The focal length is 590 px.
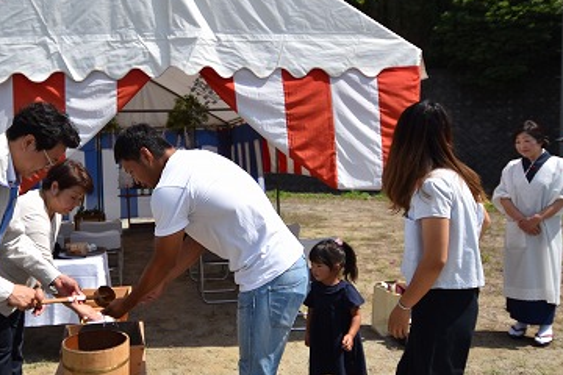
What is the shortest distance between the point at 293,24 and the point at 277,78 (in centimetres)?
46

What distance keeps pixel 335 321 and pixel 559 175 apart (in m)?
2.44

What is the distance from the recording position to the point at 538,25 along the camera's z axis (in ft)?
61.6

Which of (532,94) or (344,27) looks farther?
(532,94)

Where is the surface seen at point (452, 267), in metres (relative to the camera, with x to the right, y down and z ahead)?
(0.68, 0.33, 2.50)

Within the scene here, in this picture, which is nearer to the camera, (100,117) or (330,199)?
(100,117)

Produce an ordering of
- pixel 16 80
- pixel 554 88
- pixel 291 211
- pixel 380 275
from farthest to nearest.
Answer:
pixel 554 88, pixel 291 211, pixel 380 275, pixel 16 80

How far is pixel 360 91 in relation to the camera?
4.70m

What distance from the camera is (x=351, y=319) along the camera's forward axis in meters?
3.32

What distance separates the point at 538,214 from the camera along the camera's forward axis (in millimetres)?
4815

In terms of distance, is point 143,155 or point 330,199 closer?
point 143,155

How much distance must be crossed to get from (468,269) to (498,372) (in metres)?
2.08

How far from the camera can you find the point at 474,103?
2042 cm

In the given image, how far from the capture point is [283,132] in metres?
4.54

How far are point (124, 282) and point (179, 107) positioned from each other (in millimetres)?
2217

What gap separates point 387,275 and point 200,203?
15.5 feet

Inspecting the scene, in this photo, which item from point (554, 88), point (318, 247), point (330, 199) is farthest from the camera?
point (554, 88)

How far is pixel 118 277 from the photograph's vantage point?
18.2ft

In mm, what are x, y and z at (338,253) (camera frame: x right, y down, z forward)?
(299, 364, 3285)

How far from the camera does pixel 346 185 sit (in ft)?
15.3

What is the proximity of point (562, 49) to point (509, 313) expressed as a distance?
46.9 ft

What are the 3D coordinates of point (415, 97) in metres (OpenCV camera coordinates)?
(1.01, -0.70, 4.82)

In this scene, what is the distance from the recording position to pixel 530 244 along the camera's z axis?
15.9ft
